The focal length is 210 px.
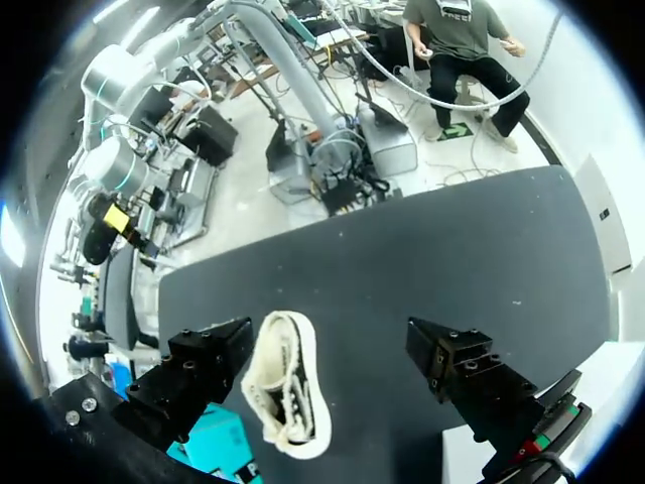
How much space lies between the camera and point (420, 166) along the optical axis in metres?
1.020

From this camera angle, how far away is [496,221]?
0.831ft

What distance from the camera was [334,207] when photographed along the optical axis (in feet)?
3.661

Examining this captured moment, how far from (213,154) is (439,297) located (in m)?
2.272

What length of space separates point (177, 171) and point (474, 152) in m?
2.340

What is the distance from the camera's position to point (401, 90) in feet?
4.475

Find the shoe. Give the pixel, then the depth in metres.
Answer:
[287,396], 0.204 metres

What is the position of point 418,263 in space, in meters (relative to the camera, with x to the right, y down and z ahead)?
(0.129, 0.022, 0.288)

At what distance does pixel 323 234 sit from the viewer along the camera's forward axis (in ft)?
1.191

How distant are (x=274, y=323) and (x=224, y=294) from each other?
18.3 cm

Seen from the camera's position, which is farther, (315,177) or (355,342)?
(315,177)

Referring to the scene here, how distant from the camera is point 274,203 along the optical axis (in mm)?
1420

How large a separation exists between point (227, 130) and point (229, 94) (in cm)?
181.9

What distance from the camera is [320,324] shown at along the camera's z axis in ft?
1.047

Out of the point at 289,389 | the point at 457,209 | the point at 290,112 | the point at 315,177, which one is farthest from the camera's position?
the point at 290,112

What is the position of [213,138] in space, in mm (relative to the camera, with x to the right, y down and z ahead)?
(-1119, -1060, 1642)

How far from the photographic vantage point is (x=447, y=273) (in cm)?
26.8

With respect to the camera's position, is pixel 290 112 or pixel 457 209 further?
pixel 290 112
